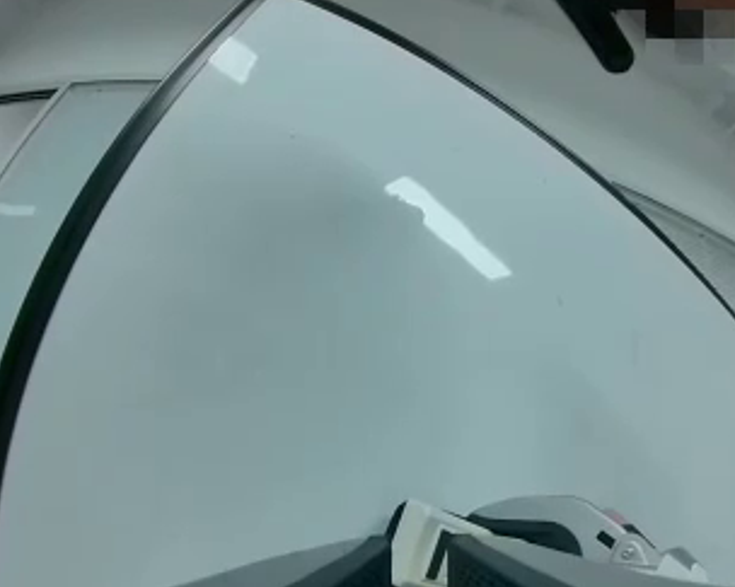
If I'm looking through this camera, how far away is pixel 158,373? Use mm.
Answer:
Maybe 203 mm.
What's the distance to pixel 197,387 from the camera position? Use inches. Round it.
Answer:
Maybe 8 in.
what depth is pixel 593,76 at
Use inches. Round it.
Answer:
Roughly 58 in.
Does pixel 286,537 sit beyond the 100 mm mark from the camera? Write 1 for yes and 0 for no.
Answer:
1
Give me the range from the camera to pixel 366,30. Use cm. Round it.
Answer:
Close to 40 cm.
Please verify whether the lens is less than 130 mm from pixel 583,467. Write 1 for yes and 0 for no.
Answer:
0
